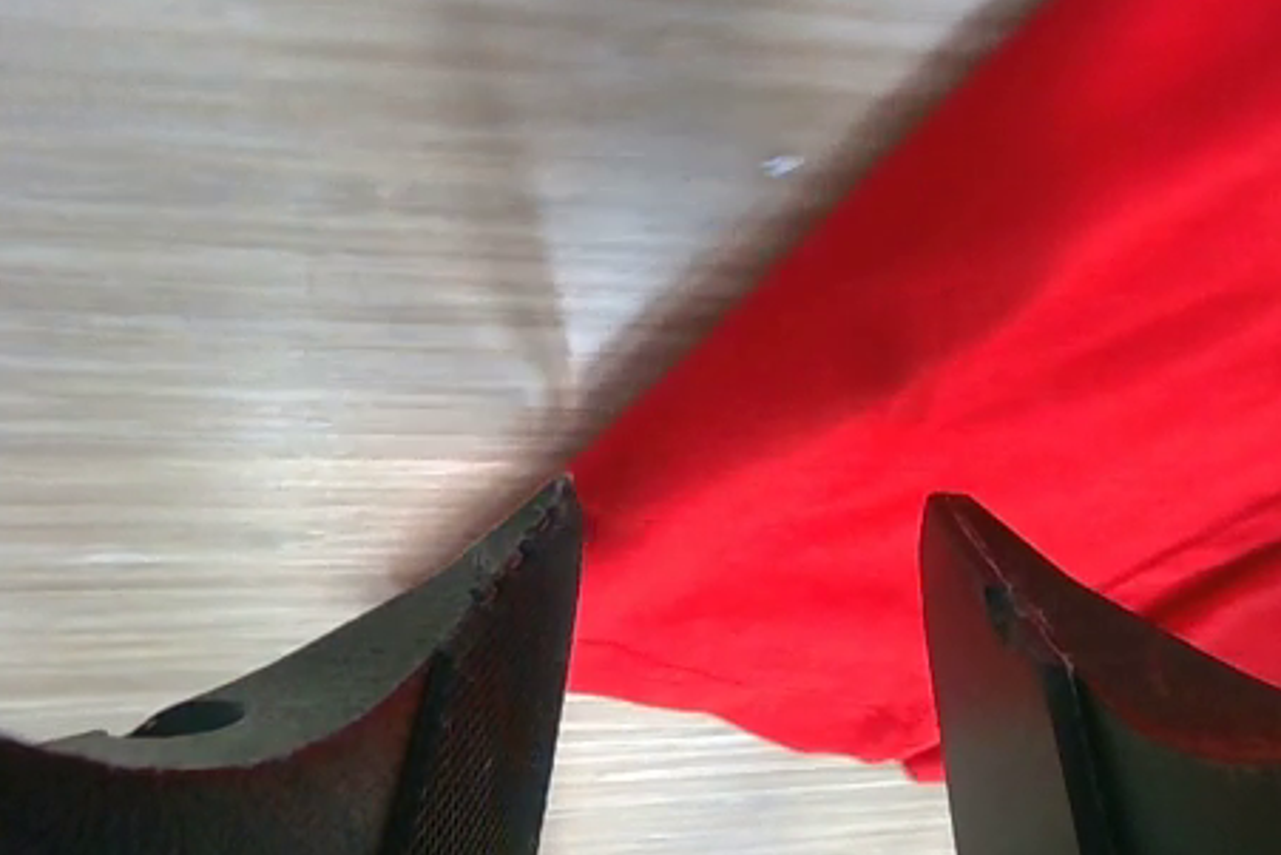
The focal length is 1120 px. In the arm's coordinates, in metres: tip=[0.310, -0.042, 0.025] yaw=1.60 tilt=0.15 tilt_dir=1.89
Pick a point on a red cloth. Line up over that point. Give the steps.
Red cloth: at (1276, 282)
Where the gripper would land: (749, 451)
Offset right in the picture ≈ 0.070 m
Offset up in the picture ≈ 0.023 m
Picture right, in the arm's axes = (cos(yaw), sin(yaw)) = (cos(1.60), sin(1.60)) = (-0.029, 1.000)
Picture up, in the arm's axes = (-sin(yaw), cos(yaw)) = (-1.000, -0.029)
Move = offset right * picture right + offset up * picture up = 0.070 * (-0.029, 1.000) + 0.023 * (-1.000, -0.029) = (-0.025, 0.069) m
New position = tip + move = (0.310, -0.042) + (-0.025, 0.069) = (0.285, 0.027) m
Distance to move = sqrt((-0.025)^2 + 0.069^2) = 0.073 m
Lined up before moving (within 0.02 m)? 0.073 >= 0.02, so no
